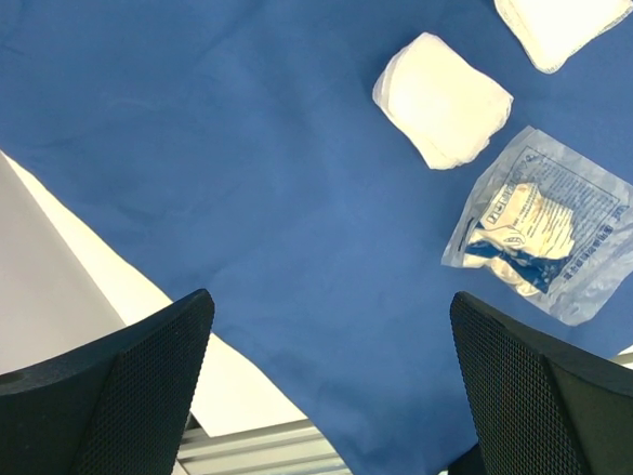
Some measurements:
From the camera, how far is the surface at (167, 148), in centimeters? Approx. 29.7 centimeters.
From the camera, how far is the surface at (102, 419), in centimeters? Approx. 8.1 centimeters.
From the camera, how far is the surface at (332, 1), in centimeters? Approx. 24.1 centimeters.
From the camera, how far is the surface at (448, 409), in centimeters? Approx. 37.4 centimeters.
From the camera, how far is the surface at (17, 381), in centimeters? Approx. 7.3 centimeters.
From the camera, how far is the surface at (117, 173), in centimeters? Approx. 30.9 centimeters.
